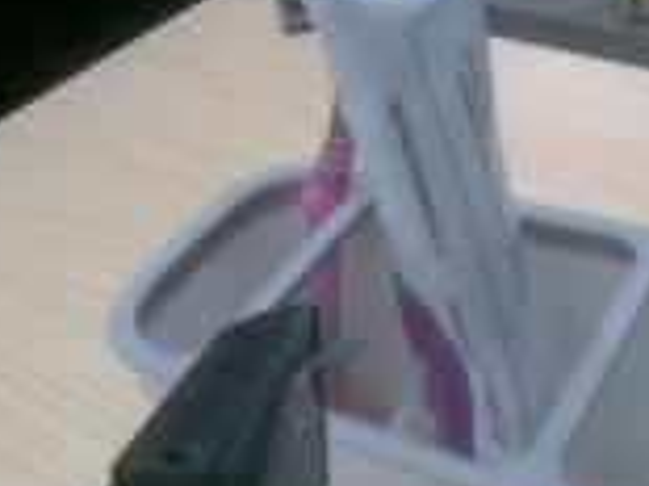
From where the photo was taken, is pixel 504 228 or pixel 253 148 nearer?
pixel 504 228

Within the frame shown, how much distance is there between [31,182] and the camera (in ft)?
1.658

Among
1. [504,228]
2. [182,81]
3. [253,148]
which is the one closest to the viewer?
[504,228]

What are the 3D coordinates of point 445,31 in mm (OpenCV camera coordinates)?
(21, -36, 155)

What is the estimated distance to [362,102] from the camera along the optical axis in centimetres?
16.0

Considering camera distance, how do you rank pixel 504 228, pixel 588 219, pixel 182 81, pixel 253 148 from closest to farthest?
pixel 504 228
pixel 588 219
pixel 253 148
pixel 182 81

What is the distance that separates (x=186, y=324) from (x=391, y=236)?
0.262 ft

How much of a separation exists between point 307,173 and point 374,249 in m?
0.027

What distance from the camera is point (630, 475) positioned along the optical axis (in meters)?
0.209

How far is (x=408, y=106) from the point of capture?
157 mm

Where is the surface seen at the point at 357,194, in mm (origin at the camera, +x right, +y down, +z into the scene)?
(9, -12, 233)

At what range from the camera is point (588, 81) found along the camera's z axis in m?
0.457

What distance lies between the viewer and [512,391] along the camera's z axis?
181 mm

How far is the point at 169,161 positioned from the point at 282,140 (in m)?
0.059

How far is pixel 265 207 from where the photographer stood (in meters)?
0.248

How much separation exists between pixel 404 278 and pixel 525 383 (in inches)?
1.32

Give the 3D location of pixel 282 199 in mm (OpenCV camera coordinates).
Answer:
(-10, -11, 247)

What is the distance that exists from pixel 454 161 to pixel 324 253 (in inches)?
2.67

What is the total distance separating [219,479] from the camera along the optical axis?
0.233 feet

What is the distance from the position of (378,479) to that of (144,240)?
0.289 m

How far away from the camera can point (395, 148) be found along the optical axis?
0.162 metres
